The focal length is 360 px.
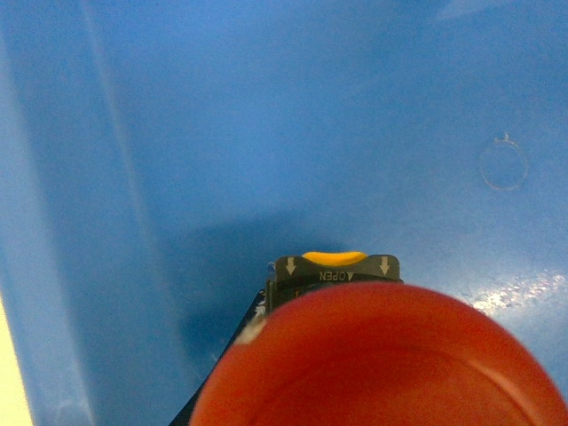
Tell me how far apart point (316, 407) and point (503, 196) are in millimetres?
111

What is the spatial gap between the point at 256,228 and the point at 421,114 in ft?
0.23

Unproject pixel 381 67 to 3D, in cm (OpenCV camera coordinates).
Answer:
(3.2, -5.6, 12.9)

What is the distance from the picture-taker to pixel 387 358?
0.07 m

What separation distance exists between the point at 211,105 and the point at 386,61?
2.54 inches

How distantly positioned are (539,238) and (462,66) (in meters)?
0.07

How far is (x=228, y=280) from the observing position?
0.12m

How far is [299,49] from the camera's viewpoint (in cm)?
12.7

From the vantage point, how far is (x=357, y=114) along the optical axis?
127mm

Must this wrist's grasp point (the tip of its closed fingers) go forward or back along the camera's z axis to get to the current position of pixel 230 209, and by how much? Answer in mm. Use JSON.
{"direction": "forward", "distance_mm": 24}

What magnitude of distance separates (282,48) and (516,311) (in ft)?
0.41

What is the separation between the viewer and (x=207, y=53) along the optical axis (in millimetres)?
127

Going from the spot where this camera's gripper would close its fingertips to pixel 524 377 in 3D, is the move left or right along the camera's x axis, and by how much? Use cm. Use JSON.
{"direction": "right", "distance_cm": 2.7}

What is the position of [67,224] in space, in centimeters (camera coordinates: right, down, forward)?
(-6.0, 0.0, 9.5)

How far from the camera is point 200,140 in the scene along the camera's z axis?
12.6 centimetres

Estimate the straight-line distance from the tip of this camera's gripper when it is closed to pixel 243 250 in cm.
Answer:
3.6

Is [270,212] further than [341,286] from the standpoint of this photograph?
Yes

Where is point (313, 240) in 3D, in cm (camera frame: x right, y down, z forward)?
(0.7, 0.6, 12.6)

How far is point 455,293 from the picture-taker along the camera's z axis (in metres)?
0.13

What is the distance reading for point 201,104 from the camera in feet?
0.42

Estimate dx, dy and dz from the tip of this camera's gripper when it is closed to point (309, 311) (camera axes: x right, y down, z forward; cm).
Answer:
(-0.6, -0.8, -4.0)

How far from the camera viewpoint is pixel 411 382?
0.07 metres

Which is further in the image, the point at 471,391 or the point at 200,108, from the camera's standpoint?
the point at 200,108
